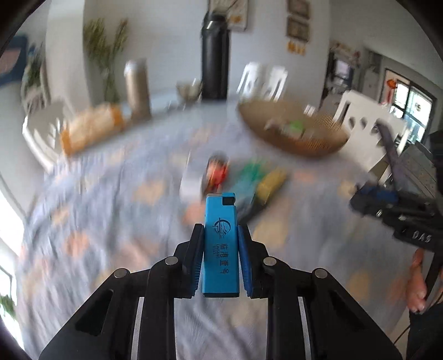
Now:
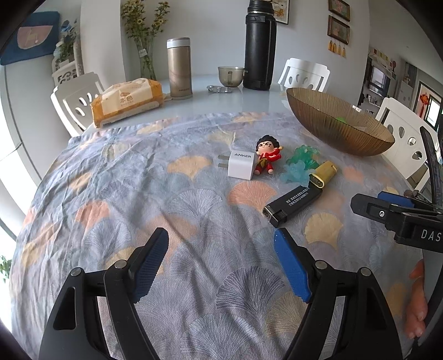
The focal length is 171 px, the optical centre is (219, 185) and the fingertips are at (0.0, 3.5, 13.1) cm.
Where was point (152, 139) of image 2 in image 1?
[118, 166]
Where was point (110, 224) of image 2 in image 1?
[91, 251]
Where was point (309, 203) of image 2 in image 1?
[256, 213]
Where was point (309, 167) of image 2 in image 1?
[257, 178]
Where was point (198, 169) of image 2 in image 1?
[157, 194]
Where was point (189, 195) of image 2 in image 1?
[152, 219]
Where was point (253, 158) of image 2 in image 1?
[203, 177]
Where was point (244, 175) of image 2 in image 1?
[195, 195]
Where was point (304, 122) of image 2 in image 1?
[256, 132]
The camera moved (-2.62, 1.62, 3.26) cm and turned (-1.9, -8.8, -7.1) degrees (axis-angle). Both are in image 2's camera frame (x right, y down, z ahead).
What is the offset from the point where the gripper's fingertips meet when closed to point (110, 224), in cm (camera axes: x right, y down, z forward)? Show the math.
Same point in image 1: (91, 251)
Lens distortion: too large to triangulate
Estimated depth ≈ 14.9 cm
Right of the camera ≈ -11.4 cm
Down from the camera ≈ 4.1 cm
Offset = (right, down, depth) - fingertips = (-11.4, 4.1, 14.9) - (0.0, 3.5, 13.1) = (-11.4, 0.6, 1.8) cm
If I closed now, would that point be between the fingertips? no
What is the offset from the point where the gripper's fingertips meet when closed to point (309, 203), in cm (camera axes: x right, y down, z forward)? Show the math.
Same point in image 1: (256, 213)
Lens distortion: too large to triangulate
Estimated depth ≈ 16.9 cm
Right of the camera ≈ 10.0 cm
Down from the camera ≈ 2.0 cm
Offset = (right, down, depth) - fingertips = (10.0, 2.0, 16.9) - (0.0, 3.5, 13.1) = (10.0, -1.5, 3.8) cm
If I closed now, would that point be between the fingertips? no
